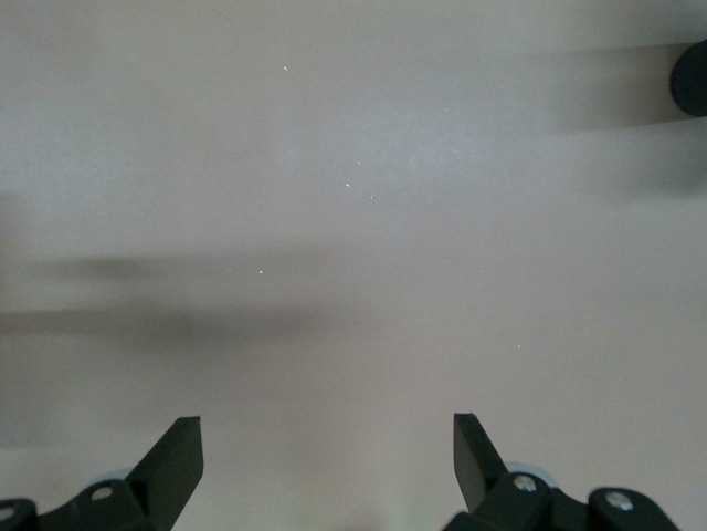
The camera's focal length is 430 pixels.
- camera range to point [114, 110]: 570 millimetres
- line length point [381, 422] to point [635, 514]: 588 millimetres
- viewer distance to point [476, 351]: 628 millimetres
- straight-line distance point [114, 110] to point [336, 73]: 303 millimetres
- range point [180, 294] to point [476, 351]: 439 millimetres
